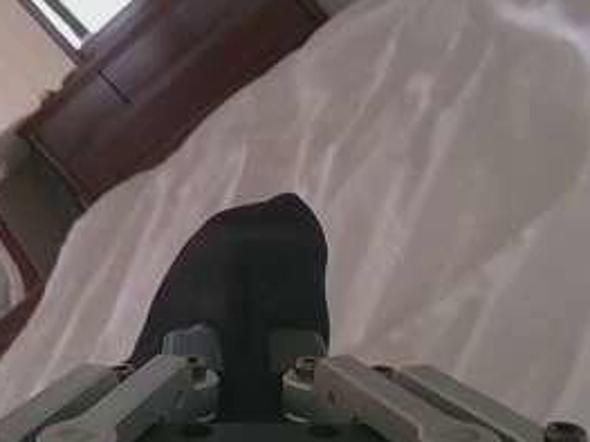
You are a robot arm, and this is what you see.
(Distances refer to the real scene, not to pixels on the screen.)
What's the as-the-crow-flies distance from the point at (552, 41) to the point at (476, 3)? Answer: roughly 31.9 centimetres
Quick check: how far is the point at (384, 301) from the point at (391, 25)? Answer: roughly 77.0 centimetres
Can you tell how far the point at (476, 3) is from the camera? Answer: roughly 105.7 centimetres
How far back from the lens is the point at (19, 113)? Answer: roughly 364.2 centimetres
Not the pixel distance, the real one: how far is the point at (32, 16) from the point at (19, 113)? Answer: roughly 42.9 centimetres
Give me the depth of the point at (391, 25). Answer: roughly 128.6 centimetres
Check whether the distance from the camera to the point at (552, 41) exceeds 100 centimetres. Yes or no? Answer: no
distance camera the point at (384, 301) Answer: roughly 59.8 centimetres
